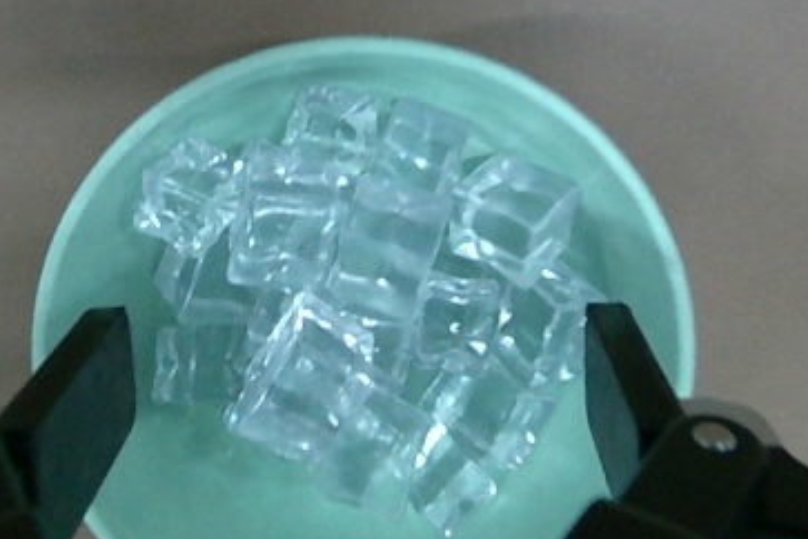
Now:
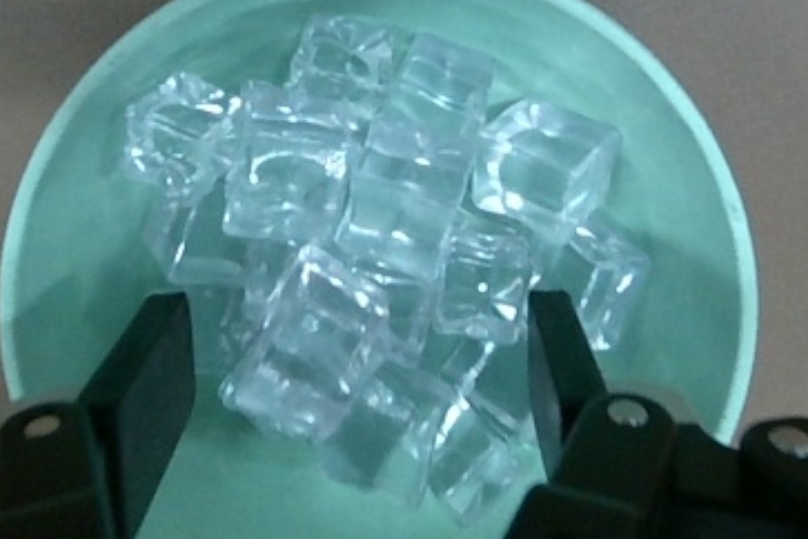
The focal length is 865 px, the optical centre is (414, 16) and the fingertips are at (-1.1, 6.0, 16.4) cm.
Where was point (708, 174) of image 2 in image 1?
[651, 234]
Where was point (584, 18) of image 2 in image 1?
[544, 103]
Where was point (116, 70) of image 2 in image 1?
[134, 145]
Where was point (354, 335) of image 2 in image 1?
[342, 374]
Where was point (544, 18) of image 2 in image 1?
[511, 94]
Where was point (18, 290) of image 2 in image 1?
[49, 331]
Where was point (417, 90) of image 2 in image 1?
[398, 153]
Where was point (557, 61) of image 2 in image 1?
[524, 124]
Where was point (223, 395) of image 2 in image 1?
[228, 422]
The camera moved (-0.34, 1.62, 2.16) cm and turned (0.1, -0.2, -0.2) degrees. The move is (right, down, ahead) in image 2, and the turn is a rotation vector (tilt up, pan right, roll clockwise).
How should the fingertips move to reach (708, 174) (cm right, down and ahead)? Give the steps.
In image 1: (651, 234)
Lens distortion: small
With the camera's turn undone = (651, 234) rotated by (-0.1, 0.2, 0.2) degrees = (654, 237)
Shift in y = 237 - 174 = 63 px
Pixels from centre = 237 - 16 = 221 px
Depth = (focal length * move down - pixels from centre * move ahead) / shift = (865 * 1.62 - 221 * 2.16) / 63 = (1401.3 - 477.36) / 63 = 923.94 / 63 = 14.7 cm
Right of the camera = (x - centre x) * depth / focal length = (708 - 414) * 14.7 / 865 = 5.0 cm
Down from the camera = (y - centre y) * depth / focal length = (174 - 16) * 14.7 / 865 = 2.7 cm
Offset = (right, down, depth) - fingertips = (5.0, 2.7, 14.7) - (-1.1, 6.0, 16.4) = (6.1, -3.3, -1.7) cm
Would closing now pinch that exact spot? no
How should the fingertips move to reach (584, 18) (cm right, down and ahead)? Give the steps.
In image 1: (544, 103)
Lens distortion: small
With the camera's turn undone = (544, 103) rotated by (-0.1, 0.2, 0.2) degrees = (547, 105)
Shift in y = 105 - 18 = 87 px
Pixels from centre = 105 - 16 = 89 px
Depth = (focal length * move down - pixels from centre * move ahead) / shift = (865 * 1.62 - 89 * 2.16) / 87 = (1401.3 - 192.24) / 87 = 1209.06 / 87 = 13.9 cm
Right of the camera = (x - centre x) * depth / focal length = (584 - 414) * 13.9 / 865 = 2.7 cm
Down from the camera = (y - centre y) * depth / focal length = (18 - 16) * 13.9 / 865 = 0.0 cm
Offset = (right, down, depth) - fingertips = (2.7, 0.0, 13.9) - (-1.1, 6.0, 16.4) = (3.8, -6.0, -2.5) cm
Would closing now pinch that exact spot? no
